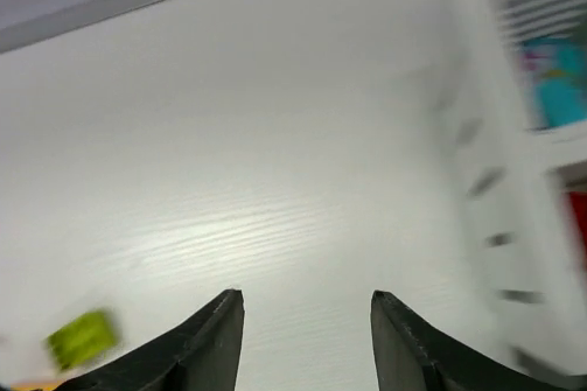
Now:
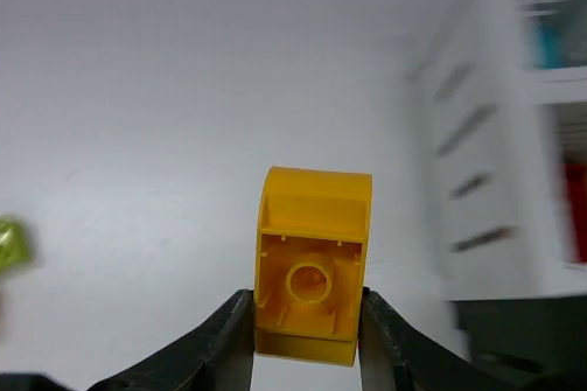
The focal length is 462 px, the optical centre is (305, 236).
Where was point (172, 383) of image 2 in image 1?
on the gripper
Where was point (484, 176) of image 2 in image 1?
[508, 235]
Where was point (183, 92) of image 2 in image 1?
[220, 169]
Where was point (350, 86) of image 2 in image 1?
[375, 133]
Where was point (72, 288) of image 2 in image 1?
hidden
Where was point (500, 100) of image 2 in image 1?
[508, 165]
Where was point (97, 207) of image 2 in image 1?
[164, 288]
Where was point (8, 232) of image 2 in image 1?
[97, 322]
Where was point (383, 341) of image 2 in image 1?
on the gripper
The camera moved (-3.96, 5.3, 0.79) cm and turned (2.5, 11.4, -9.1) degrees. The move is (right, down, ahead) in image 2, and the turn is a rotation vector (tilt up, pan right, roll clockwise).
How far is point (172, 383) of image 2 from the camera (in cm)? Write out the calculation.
In image 1: it moves with the camera, so can't triangulate
Estimated depth ≈ 7.5 cm
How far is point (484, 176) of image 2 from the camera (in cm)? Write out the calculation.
In image 1: (508, 235)
Lens distortion: small
Corrected for the turn = (508, 235) rotated by (-2.5, -11.4, 9.1) degrees = (403, 278)
Disparity in y = 278 − 176 = 102 px
Pixels from centre = 278 − 236 = 42 px
Depth = (focal length × move down − pixels from centre × move ahead) / disparity = (462 × 5.3 − 42 × 0.79) / 102 = (2448.6 − 33.18) / 102 = 2415.42 / 102 = 23.7 cm
